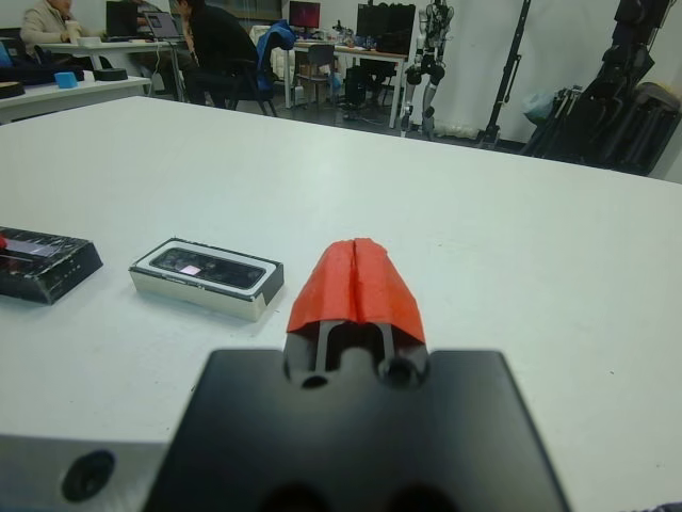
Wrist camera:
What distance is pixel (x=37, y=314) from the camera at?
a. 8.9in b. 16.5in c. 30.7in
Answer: a
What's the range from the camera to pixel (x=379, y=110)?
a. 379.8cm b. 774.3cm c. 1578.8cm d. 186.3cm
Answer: a
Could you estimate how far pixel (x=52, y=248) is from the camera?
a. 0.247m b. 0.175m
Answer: a
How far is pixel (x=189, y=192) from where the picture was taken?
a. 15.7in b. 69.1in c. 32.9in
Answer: a
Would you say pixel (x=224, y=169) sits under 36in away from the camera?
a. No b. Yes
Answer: b
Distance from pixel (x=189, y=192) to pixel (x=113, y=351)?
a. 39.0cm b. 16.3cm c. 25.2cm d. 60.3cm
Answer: c
